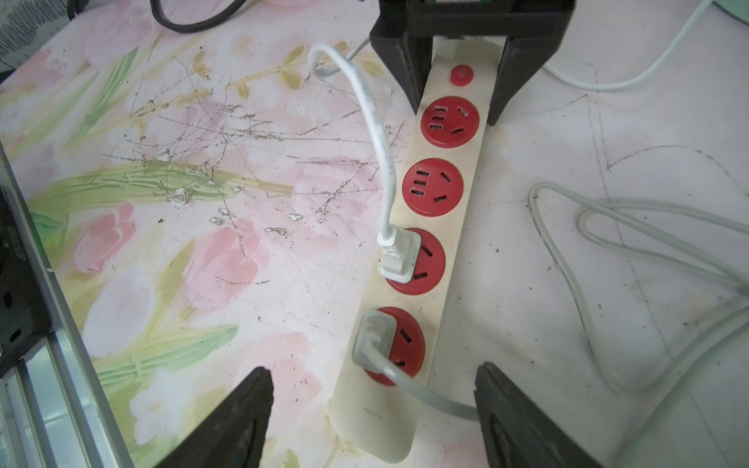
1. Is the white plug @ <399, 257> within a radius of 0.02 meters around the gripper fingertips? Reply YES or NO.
NO
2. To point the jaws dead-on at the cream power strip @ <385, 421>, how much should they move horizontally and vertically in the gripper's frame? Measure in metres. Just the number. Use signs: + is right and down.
[0.007, 0.053]
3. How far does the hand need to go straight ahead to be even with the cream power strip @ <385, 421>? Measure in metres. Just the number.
0.016
